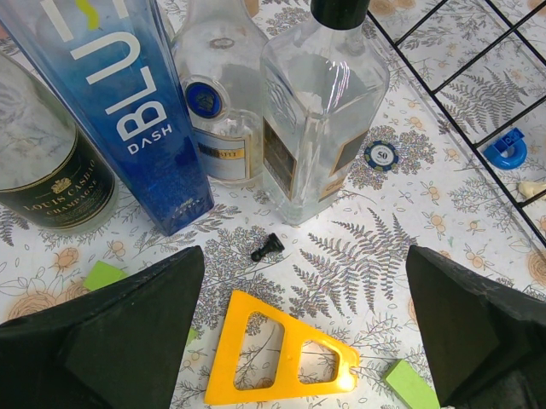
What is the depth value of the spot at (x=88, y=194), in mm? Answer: 323
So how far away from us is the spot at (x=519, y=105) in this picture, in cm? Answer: 45.6
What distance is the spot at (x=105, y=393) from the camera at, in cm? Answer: 8.1
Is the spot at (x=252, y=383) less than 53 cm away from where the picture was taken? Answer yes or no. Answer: yes
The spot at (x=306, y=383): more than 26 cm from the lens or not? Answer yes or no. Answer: yes
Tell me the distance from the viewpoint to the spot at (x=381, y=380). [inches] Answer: 12.7
